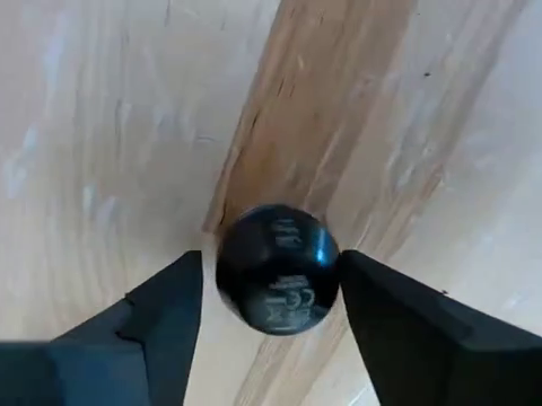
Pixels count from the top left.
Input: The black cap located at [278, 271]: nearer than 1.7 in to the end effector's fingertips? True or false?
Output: True
